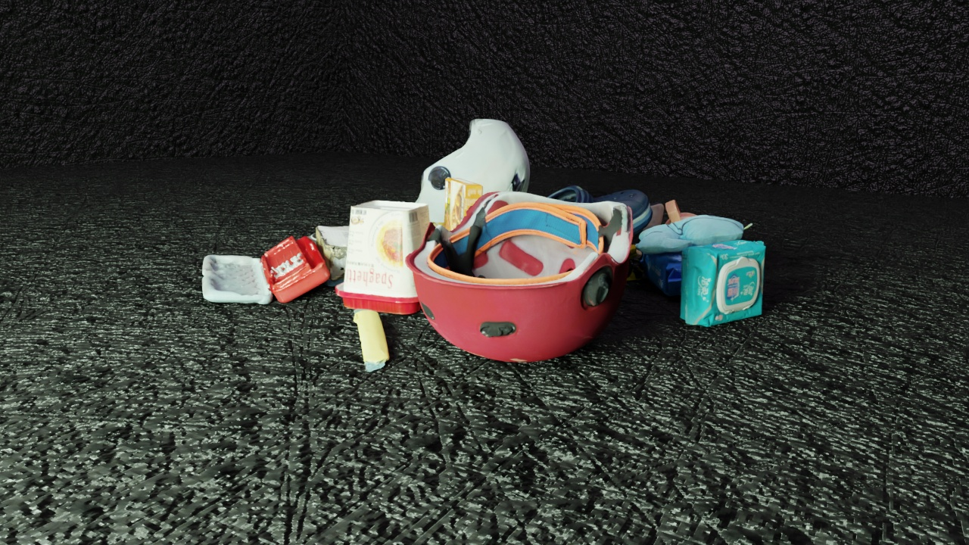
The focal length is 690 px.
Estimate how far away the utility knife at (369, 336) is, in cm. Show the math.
Opposite edges: (364, 309), (379, 369)
True span parallel to the image plane ≈ 6.4 cm
Span in pixels = √((379 - 364)² + (369 - 309)²) = 62 px
Depth = focal length · true span / span in pixels = 690 · 6.4 / 62 = 71.2 cm
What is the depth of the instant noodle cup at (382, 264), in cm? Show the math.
Opposite edges: (389, 201), (376, 311)
True span parallel to the image plane ≈ 13.8 cm
Span in pixels = √((389 - 376)² + (311 - 201)²) = 111 px
Depth = focal length · true span / span in pixels = 690 · 13.8 / 111 = 85.8 cm
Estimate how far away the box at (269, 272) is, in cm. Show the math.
Opposite edges: (201, 289), (325, 260)
True span parallel to the image plane ≈ 16.8 cm
Span in pixels = √((325 - 201)² + (289 - 260)²) = 127 px
Depth = focal length · true span / span in pixels = 690 · 16.8 / 127 = 91.3 cm
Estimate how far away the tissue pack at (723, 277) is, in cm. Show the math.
Opposite edges: (722, 242), (722, 323)
True span parallel to the image plane ≈ 9.9 cm
Span in pixels = 323 - 242 = 81 px
Depth = focal length · true span / span in pixels = 690 · 9.9 / 81 = 84.3 cm
